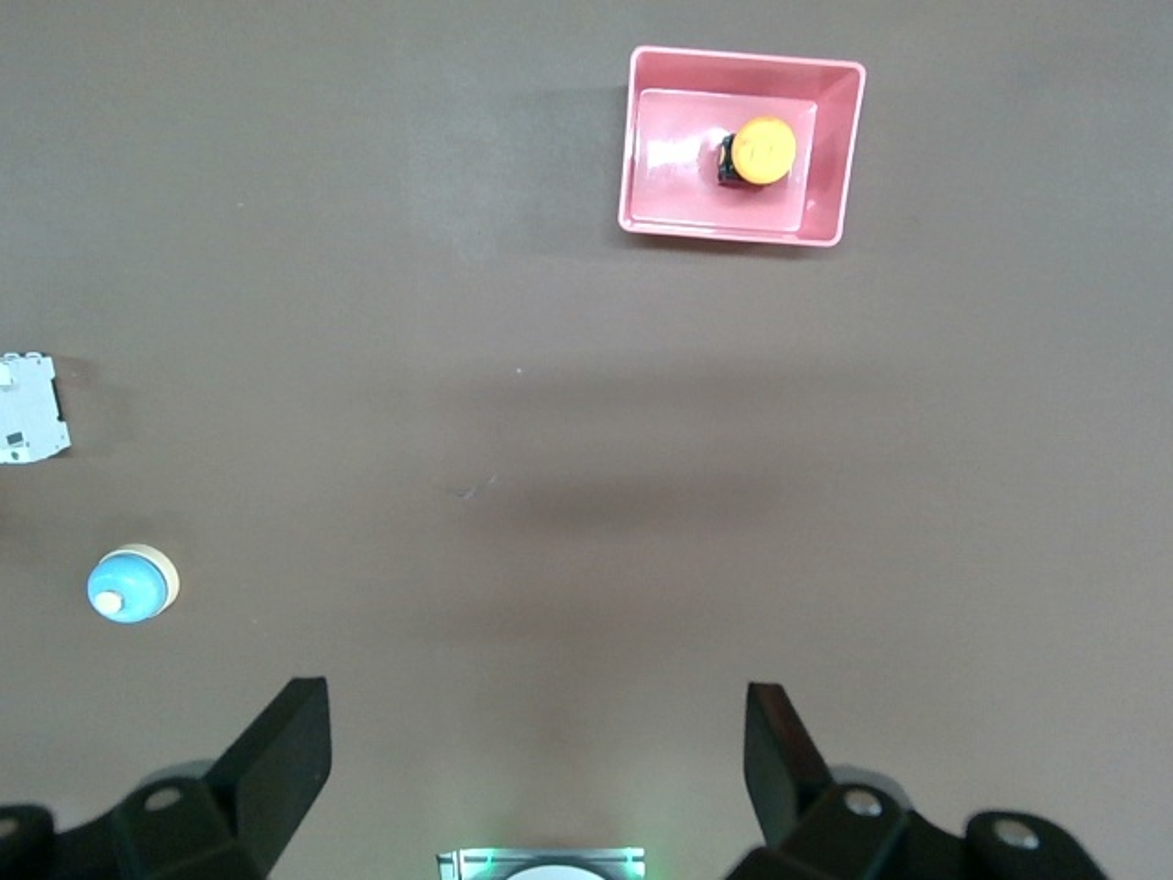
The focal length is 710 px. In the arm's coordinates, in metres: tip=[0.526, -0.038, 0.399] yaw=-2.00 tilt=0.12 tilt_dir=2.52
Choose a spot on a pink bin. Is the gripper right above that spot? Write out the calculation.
Pink bin: pixel (640, 175)
Spot straight below the gripper: (584, 398)
Offset right in the image ≈ 0.045 m
Offset up in the image ≈ 0.164 m
Image right, in the arm's axes = (cos(yaw), sin(yaw)) = (cos(-2.00), sin(-2.00)) = (-0.416, -0.909)
Image up, in the arm's axes = (-sin(yaw), cos(yaw)) = (0.909, -0.416)
Move = offset right * image right + offset up * image up = 0.045 * (-0.416, -0.909) + 0.164 * (0.909, -0.416) = (0.130, -0.109) m
Target = tip + move = (0.526, -0.038) + (0.130, -0.109) = (0.656, -0.147) m
Length of the move = sqrt(0.130^2 + (-0.109)^2) = 0.170 m
Lined up (within 0.02 m)? 0.170 >= 0.02, so no
